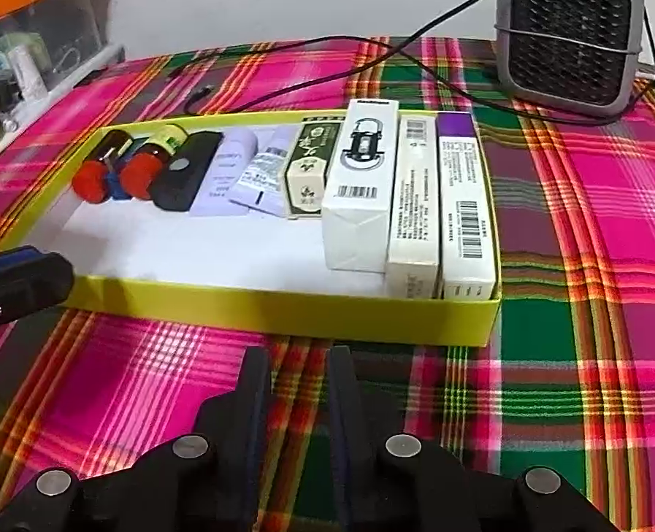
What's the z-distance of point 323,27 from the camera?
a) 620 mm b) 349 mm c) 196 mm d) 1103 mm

a

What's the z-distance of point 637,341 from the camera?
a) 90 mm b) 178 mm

b

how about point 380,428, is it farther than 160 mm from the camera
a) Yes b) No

b

